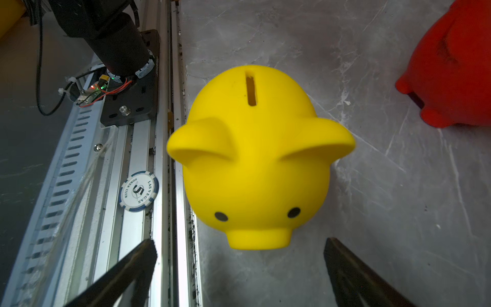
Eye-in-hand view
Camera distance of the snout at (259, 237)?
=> about 9.0 centimetres
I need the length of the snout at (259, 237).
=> about 3.4 centimetres
